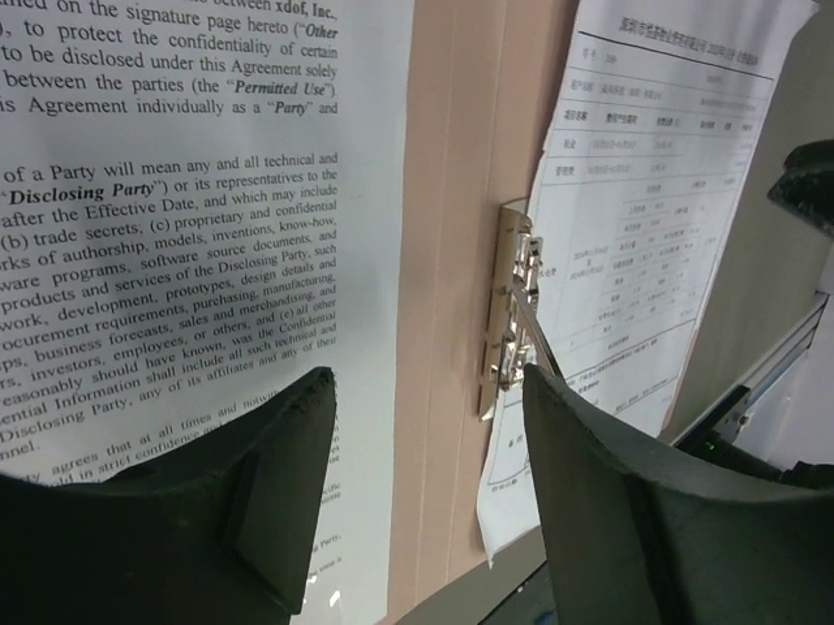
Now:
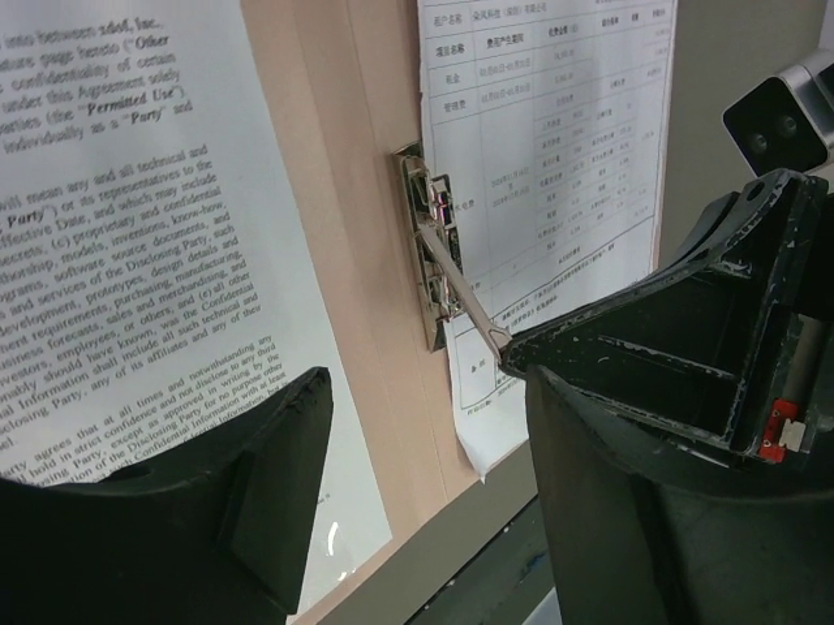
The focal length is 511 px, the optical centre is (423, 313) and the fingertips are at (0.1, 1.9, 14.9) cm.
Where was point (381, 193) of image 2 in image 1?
[479, 244]
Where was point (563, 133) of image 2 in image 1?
[644, 221]
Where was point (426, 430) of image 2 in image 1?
[451, 503]
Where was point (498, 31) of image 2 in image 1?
[618, 108]
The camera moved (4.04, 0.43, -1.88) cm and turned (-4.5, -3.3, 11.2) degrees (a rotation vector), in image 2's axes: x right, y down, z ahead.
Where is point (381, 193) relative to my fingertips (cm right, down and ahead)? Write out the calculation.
Same point in image 1: (479, 244)
Lens distortion: small
Without the rotation = (479, 244) rotated by (4.5, 3.3, -11.2) degrees = (491, 189)
Parallax in x = 491 − 381 = 110 px
Pixels from centre = 491 − 423 = 68 px
Depth = (focal length × move right − pixels from centre × move ahead) / parallax = (511 × 4.04 − 68 × (-1.88)) / 110 = (2064.44 − (-127.84)) / 110 = 2192.28 / 110 = 19.9 cm
Right of the camera = (x − centre x) × depth / focal length = (381 − 423) × 19.9 / 511 = -1.6 cm
Down from the camera = (y − centre y) × depth / focal length = (193 − 313) × 19.9 / 511 = -4.7 cm
Offset = (right, down, depth) − fingertips = (-1.6, -4.7, 19.9) − (0.1, 1.9, 14.9) = (-1.7, -6.6, 5.0) cm
Between the fingers? no
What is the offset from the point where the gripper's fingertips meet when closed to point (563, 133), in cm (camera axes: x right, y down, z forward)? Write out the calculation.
Same point in image 1: (644, 221)
Lens distortion: small
Without the rotation = (644, 221) rotated by (4.5, 3.3, -11.2) degrees = (657, 130)
Parallax in x = 657 − 563 = 94 px
Pixels from centre = 657 − 423 = 234 px
Depth = (focal length × move right − pixels from centre × move ahead) / parallax = (511 × 4.04 − 234 × (-1.88)) / 94 = (2064.44 − (-439.92)) / 94 = 2504.36 / 94 = 26.6 cm
Right of the camera = (x − centre x) × depth / focal length = (563 − 423) × 26.6 / 511 = 7.3 cm
Down from the camera = (y − centre y) × depth / focal length = (133 − 313) × 26.6 / 511 = -9.4 cm
Offset = (right, down, depth) − fingertips = (7.3, -9.4, 26.6) − (0.1, 1.9, 14.9) = (7.2, -11.3, 11.7) cm
Between the fingers? no
